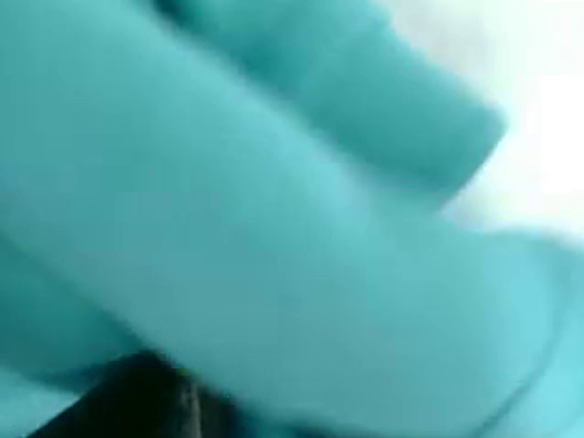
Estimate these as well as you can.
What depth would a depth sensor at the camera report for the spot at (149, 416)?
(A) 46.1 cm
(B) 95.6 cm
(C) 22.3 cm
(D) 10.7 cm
(D) 10.7 cm

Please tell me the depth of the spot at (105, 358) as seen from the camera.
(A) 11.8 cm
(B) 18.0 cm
(A) 11.8 cm

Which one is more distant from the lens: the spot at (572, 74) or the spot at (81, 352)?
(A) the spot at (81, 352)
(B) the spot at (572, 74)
(A) the spot at (81, 352)

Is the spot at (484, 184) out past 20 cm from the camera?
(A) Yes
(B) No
(B) No

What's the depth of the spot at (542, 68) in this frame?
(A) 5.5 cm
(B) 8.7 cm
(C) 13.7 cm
(B) 8.7 cm

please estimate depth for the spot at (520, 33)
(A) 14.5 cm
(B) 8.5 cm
(B) 8.5 cm

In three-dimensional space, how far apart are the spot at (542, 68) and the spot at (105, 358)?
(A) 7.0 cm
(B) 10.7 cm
(A) 7.0 cm

